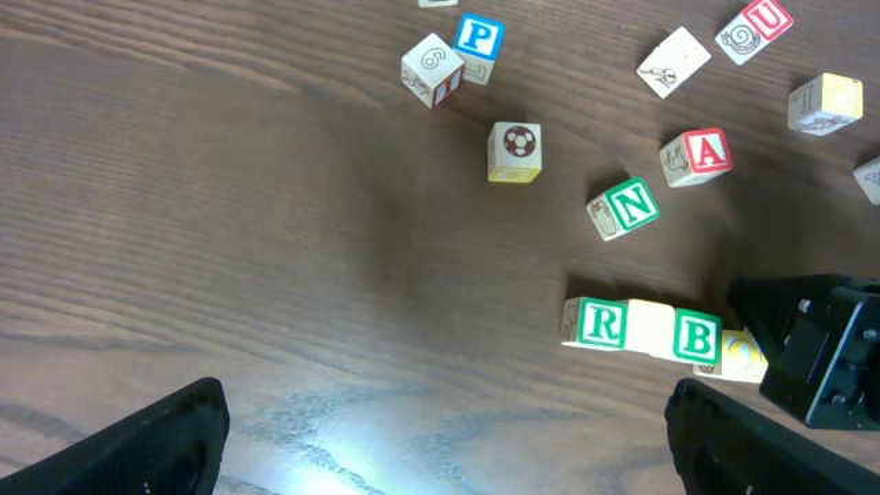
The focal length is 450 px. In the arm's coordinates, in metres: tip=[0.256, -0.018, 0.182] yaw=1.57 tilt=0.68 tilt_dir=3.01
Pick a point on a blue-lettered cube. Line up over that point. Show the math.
Blue-lettered cube: pixel (481, 32)
Spot straight below the gripper: (409, 365)
Offset right in the picture ≈ 0.042 m
Offset up in the picture ≈ 0.216 m
Picture right, in the arm's axes = (cos(yaw), sin(yaw)) = (cos(1.57), sin(1.57)) = (0.001, 1.000)
Picture up, in the arm's axes = (-sin(yaw), cos(yaw)) = (-1.000, 0.001)
Move = offset right * picture right + offset up * picture up = 0.042 * (0.001, 1.000) + 0.216 * (-1.000, 0.001) = (-0.216, 0.042) m
Goal = tip + move = (0.256, -0.018) + (-0.216, 0.042) = (0.040, 0.024) m
Distance to move = sqrt((-0.216)^2 + 0.042^2) = 0.220 m
Lined up to begin with (within 0.02 m)? 0.220 >= 0.02, so no
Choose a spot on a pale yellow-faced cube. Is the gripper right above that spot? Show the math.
Pale yellow-faced cube: pixel (514, 138)
Spot straight below the gripper: (409, 365)
Offset right in the picture ≈ 0.063 m
Offset up in the picture ≈ 0.142 m
Picture right, in the arm's axes = (cos(yaw), sin(yaw)) = (cos(1.57), sin(1.57)) = (0.001, 1.000)
Picture up, in the arm's axes = (-sin(yaw), cos(yaw)) = (-1.000, 0.001)
Move = offset right * picture right + offset up * picture up = 0.063 * (0.001, 1.000) + 0.142 * (-1.000, 0.001) = (-0.142, 0.063) m
Goal = tip + move = (0.256, -0.018) + (-0.142, 0.063) = (0.114, 0.045) m
Distance to move = sqrt((-0.142)^2 + 0.063^2) = 0.155 m
Lined up (within 0.02 m)? 0.155 >= 0.02, so no
